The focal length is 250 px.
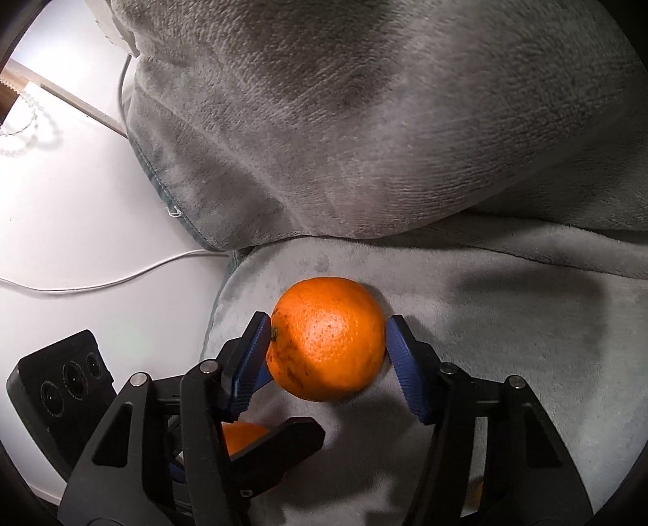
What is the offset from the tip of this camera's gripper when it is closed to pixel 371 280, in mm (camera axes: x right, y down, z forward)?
(25, -22, 11)

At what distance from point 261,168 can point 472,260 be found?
0.112 m

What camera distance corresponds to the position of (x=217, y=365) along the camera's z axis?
0.073 m

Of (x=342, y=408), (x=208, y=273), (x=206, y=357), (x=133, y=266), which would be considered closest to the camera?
(x=342, y=408)

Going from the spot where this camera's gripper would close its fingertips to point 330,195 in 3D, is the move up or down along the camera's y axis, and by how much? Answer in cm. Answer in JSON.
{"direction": "up", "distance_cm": 6.1}

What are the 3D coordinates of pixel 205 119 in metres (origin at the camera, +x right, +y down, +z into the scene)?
(-0.052, -0.059, 0.087)

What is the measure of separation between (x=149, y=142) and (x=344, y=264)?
0.515 feet

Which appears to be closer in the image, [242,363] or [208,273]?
[242,363]

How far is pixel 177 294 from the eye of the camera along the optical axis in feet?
0.759

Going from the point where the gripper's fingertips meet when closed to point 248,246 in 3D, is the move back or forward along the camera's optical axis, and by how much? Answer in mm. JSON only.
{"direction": "forward", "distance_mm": 73}

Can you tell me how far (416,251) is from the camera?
0.418 feet

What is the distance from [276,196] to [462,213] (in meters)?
0.102

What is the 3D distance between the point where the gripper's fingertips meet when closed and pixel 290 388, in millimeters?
39

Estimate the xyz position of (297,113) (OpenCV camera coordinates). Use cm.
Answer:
(-0.8, -4.2, 6.4)

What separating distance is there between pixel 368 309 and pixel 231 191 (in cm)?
10.9

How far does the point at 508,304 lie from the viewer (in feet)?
0.287

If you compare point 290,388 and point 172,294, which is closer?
point 290,388

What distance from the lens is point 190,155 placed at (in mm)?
124

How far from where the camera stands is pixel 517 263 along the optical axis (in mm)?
90

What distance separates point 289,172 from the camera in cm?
10.0

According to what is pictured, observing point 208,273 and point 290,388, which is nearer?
point 290,388

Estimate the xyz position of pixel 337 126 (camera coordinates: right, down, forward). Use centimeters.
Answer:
(0.3, -3.6, 6.3)

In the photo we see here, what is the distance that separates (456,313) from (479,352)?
22 mm

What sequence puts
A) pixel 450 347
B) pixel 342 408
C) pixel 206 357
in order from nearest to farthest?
pixel 450 347 → pixel 342 408 → pixel 206 357

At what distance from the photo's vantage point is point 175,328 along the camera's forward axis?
230 mm

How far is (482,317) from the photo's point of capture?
9.4cm
